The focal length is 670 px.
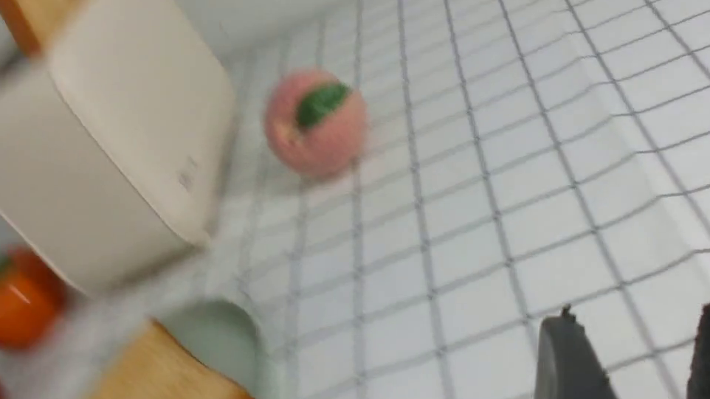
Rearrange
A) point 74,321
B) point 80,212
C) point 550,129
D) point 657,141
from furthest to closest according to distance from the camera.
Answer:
1. point 74,321
2. point 80,212
3. point 550,129
4. point 657,141

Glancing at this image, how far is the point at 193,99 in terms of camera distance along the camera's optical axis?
587 mm

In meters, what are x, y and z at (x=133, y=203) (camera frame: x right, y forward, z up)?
(-0.158, 0.485, -0.003)

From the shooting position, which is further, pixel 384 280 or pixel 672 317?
pixel 384 280

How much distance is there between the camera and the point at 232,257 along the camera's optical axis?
1.683 feet

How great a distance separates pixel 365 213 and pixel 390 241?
0.144ft

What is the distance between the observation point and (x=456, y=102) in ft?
1.590

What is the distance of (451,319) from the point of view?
347 millimetres

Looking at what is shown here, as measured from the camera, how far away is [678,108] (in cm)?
36.1

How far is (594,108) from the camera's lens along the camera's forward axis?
0.391 m

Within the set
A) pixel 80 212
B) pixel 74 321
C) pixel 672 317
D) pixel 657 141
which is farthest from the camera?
pixel 74 321

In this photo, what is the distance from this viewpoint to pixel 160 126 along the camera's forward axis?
0.515 metres

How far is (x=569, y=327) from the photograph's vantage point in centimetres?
10.3

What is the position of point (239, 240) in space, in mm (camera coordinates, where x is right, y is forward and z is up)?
(-90, 526, -32)

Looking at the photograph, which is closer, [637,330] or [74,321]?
[637,330]

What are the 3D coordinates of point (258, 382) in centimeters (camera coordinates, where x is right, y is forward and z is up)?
(-5.6, 38.9, -10.6)

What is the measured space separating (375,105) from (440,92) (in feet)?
0.222

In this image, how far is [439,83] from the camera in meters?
0.521

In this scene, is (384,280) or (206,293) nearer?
(384,280)

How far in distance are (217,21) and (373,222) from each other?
0.445 meters

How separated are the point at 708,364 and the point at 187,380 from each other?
1.046 feet

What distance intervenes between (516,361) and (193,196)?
0.987 ft

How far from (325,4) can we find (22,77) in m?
0.398
